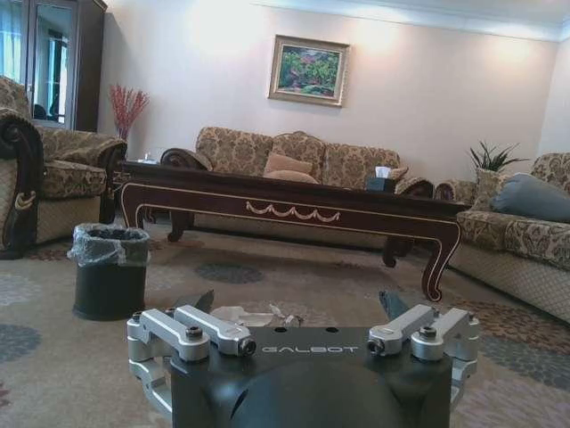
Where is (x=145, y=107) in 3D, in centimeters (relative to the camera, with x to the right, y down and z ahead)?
(-147.0, -118.8, 378.0)

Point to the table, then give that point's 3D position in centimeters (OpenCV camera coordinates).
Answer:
[285,201], at (2.3, -7.6, 170.8)

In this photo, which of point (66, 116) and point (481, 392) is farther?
point (66, 116)

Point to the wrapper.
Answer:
(245,314)

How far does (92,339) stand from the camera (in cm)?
99.6

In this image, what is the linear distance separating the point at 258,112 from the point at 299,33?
946mm

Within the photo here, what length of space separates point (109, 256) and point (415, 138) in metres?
3.524

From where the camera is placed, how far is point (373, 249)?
9.780 feet

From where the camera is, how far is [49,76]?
11.188ft

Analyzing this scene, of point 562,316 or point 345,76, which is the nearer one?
point 562,316

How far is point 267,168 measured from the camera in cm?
342.8

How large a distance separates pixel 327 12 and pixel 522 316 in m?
3.401

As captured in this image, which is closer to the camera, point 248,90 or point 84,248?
point 84,248

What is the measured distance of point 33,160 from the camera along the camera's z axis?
1.632m

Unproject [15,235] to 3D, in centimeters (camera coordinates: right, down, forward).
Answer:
(-122.2, 8.9, 159.2)

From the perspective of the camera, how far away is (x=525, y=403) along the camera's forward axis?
927 mm

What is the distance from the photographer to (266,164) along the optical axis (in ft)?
11.380

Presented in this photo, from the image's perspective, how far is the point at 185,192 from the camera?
5.577 feet

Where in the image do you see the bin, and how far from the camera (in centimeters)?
[109, 270], 110.0 centimeters

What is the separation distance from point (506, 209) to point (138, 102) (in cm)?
352.1
